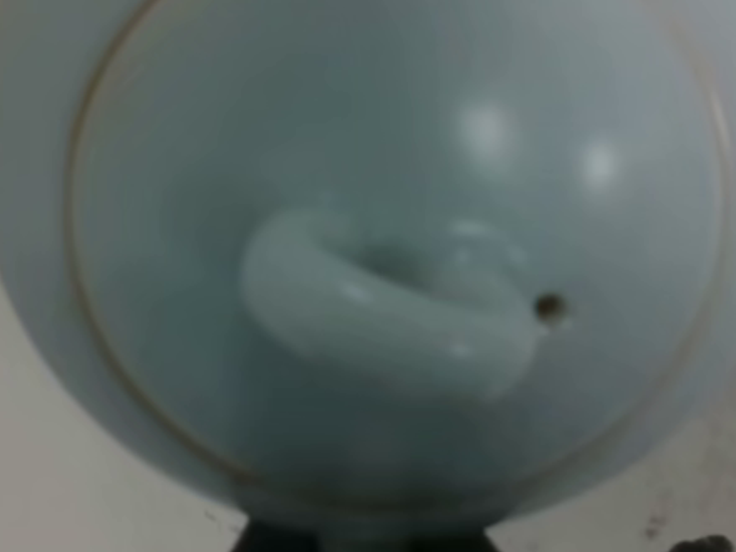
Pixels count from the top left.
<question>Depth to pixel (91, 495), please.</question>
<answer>0.213 meters</answer>
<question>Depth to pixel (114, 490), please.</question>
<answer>0.210 meters</answer>
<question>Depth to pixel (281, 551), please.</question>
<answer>0.098 meters</answer>
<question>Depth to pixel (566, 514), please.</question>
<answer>0.180 meters</answer>
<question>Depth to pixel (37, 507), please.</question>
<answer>0.219 meters</answer>
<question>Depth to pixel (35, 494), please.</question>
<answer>0.218 meters</answer>
